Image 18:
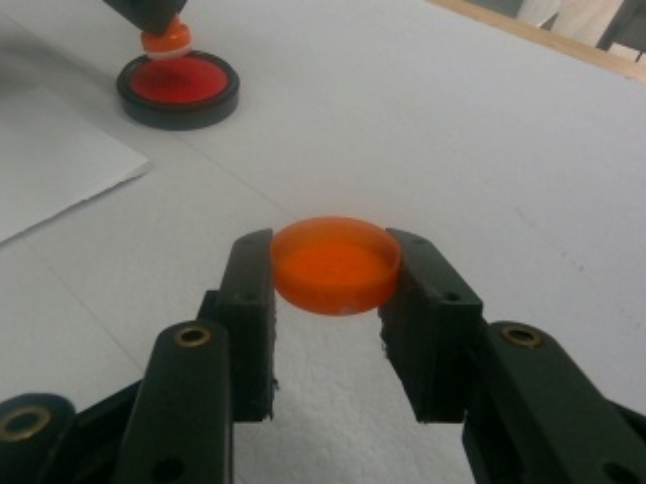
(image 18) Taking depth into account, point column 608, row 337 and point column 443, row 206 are 0.09 meters apart.
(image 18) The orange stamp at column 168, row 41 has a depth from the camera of 0.22 meters.
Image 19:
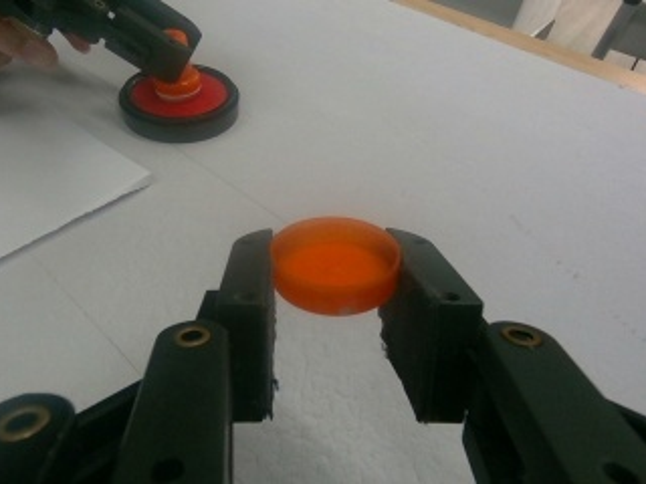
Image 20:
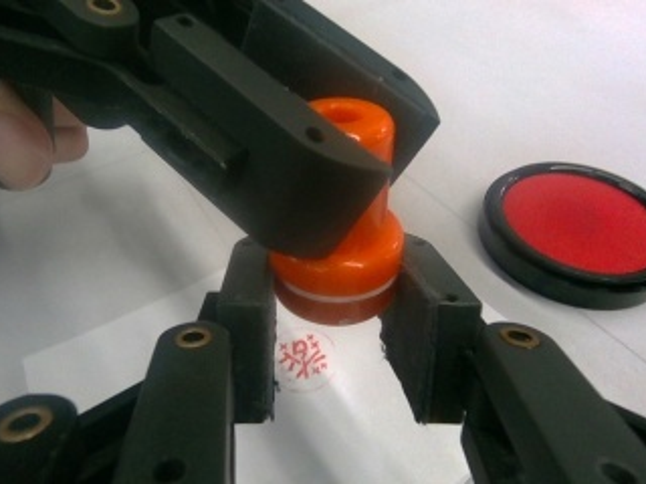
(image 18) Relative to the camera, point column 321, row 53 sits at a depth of 0.31 meters.
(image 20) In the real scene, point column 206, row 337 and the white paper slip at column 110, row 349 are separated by 0.09 meters, point to point.
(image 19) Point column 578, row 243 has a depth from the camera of 0.22 meters.
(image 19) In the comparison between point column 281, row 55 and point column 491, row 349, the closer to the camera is point column 491, row 349.
